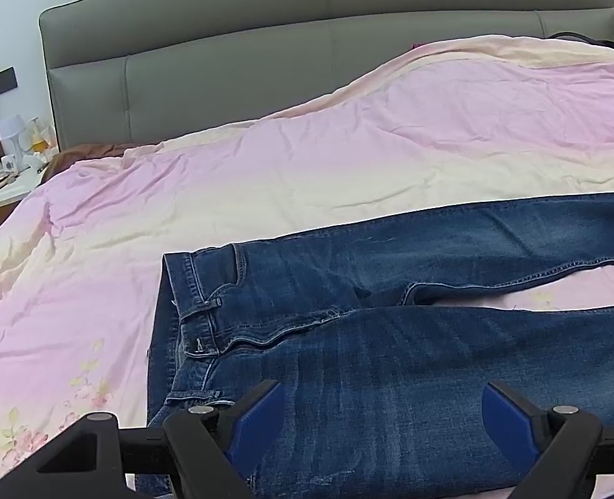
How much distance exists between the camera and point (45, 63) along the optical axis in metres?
1.298

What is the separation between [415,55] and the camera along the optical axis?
1127 mm

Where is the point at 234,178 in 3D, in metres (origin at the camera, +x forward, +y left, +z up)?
(0.892, 0.143, 0.137)

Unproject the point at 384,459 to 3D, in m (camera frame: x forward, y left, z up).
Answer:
(0.365, -0.062, -0.179)

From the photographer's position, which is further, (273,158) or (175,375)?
(273,158)

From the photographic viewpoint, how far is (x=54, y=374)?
52.0 centimetres

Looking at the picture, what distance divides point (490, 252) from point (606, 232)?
202mm

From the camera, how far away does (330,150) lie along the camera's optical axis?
93.5cm

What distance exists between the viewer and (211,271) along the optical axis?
24.84 inches

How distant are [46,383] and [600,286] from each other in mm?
720

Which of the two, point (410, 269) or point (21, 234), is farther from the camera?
point (21, 234)

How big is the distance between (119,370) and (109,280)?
0.207 m

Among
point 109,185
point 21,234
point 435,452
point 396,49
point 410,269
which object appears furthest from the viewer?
point 396,49

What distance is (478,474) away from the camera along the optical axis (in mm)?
335

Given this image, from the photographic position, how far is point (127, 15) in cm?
122.1

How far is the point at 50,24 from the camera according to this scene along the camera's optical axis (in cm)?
124.2

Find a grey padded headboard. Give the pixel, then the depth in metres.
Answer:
(331, 15), 1.212 metres

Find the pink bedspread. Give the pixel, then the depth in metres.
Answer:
[67,247], 0.804 metres

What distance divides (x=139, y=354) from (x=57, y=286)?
26.4 cm
